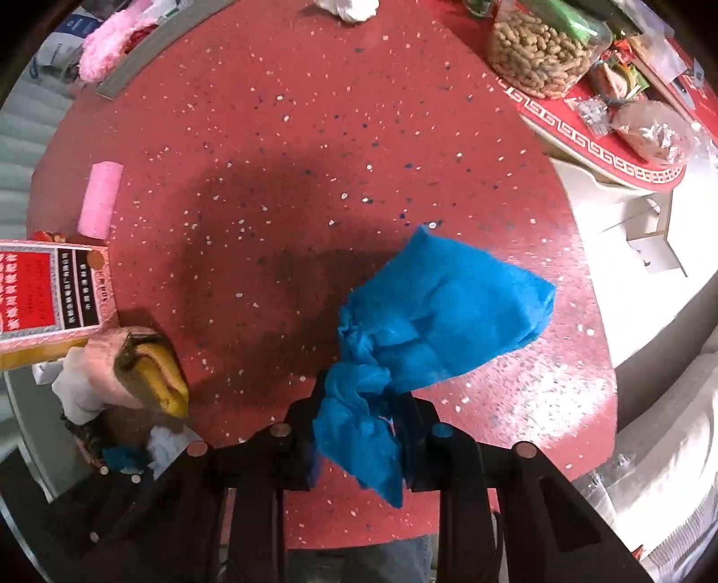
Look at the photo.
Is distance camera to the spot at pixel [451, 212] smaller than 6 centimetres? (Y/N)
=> N
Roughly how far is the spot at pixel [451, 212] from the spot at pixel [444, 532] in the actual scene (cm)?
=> approx. 13.0 centimetres
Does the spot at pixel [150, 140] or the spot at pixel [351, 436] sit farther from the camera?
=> the spot at pixel [150, 140]
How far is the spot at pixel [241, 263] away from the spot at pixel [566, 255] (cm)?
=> approx. 18.1 centimetres
